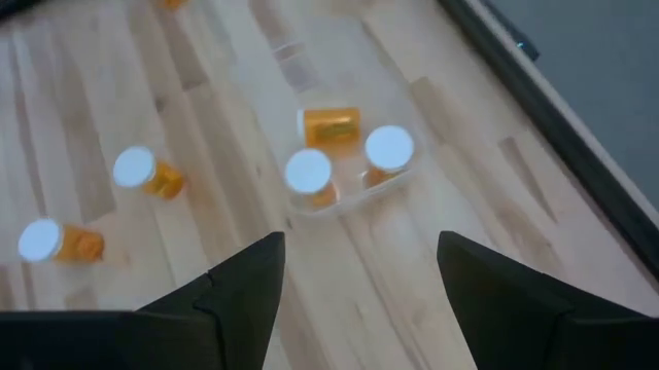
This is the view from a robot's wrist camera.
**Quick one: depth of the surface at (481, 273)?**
80 millimetres.

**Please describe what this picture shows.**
The picture shows a wooden surface with orange, white-capped bottles lying on it and in a clear container, with two black gripper fingers visible at the bottom edge.

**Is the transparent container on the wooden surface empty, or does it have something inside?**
The transparent container has orange bottles inside it.

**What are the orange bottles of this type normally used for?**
Bottles of this type are normally used for holding medication such as pills.

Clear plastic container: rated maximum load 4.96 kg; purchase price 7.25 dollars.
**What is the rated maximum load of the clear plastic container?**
The rated maximum load of the clear plastic container is 4.96 kg.

